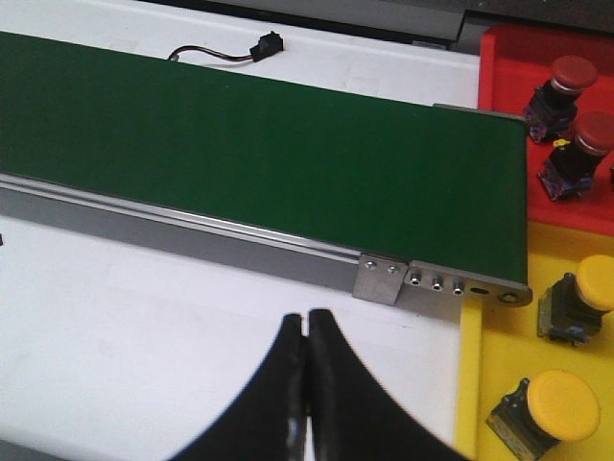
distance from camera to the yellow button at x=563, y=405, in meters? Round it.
The camera is 0.26 m from the yellow button at x=563, y=405.
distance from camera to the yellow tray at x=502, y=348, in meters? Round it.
The camera is 0.35 m from the yellow tray at x=502, y=348.
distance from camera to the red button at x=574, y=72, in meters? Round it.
The camera is 0.41 m from the red button at x=574, y=72.
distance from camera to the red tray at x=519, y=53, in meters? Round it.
The camera is 0.52 m from the red tray at x=519, y=53.
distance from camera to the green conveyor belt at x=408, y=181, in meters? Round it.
The camera is 0.35 m from the green conveyor belt at x=408, y=181.
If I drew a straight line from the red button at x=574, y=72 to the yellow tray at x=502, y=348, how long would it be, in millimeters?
It comes to 241 mm.
